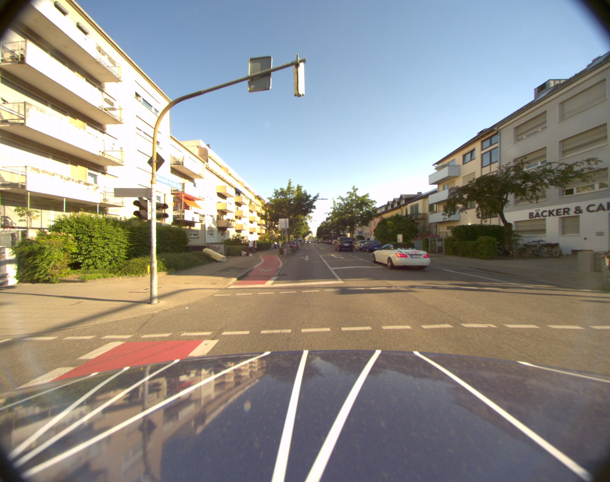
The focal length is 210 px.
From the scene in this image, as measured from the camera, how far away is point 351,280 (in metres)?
8.56

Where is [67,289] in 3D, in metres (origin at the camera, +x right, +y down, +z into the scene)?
(-8.74, 1.70, 7.85)

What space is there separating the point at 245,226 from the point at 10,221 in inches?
1319

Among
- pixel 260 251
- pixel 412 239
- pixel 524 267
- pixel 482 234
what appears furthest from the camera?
pixel 260 251

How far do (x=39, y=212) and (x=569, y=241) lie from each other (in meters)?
32.8

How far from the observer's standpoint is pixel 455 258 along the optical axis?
15.2 meters

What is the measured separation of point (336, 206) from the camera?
40.8 m

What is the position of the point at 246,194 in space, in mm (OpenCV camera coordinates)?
(-13493, -10928, 48423)

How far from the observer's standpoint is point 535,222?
58.3ft

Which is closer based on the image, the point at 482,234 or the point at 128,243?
the point at 128,243

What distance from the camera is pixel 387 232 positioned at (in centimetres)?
3150

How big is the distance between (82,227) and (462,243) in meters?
22.7

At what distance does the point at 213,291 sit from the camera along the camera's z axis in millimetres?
7950

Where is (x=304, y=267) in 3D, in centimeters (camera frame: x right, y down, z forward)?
(-14, 154, 1396)

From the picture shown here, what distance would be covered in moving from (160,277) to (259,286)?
522 cm

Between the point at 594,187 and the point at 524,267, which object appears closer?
the point at 524,267

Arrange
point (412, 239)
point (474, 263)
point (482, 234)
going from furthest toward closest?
point (412, 239) → point (482, 234) → point (474, 263)

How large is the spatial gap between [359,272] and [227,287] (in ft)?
19.1

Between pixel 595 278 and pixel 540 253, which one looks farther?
pixel 540 253

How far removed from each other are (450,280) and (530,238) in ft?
54.5

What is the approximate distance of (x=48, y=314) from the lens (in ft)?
17.9

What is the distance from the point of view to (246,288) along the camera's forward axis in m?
8.20

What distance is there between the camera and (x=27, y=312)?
558 centimetres
